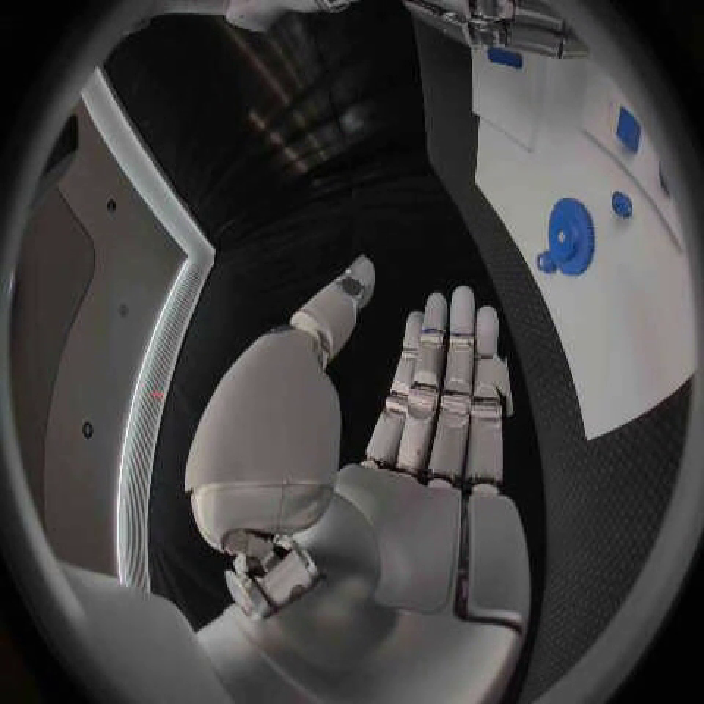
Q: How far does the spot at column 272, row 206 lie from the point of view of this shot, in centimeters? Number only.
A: 122.9
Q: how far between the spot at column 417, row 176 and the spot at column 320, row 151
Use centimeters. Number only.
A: 57.7
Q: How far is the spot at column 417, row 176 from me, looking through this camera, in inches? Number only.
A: 37.0
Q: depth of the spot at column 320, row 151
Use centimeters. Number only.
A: 93.9
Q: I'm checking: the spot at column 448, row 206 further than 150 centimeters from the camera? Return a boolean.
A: false
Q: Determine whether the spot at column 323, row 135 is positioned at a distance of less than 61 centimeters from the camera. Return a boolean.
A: false
